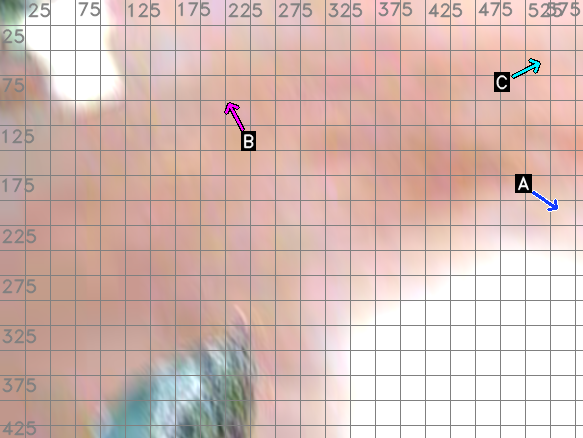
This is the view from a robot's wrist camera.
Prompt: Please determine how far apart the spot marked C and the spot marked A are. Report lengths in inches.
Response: About 2.5in.

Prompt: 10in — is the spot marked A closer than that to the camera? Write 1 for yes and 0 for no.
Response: 1

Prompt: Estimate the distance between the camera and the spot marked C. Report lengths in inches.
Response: About 9.2in.

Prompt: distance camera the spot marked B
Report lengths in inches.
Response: About 8.7in.

